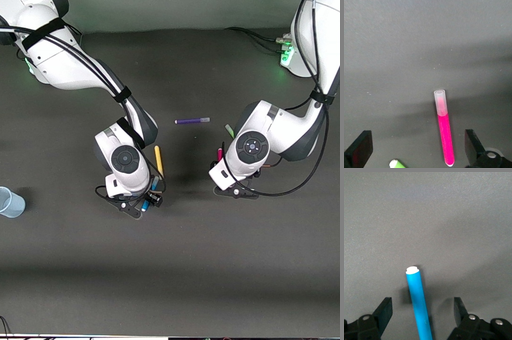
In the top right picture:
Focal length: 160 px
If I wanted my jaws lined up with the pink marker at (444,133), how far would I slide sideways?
right by 1.3 in
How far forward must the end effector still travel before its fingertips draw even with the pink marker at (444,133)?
roughly 3.2 in
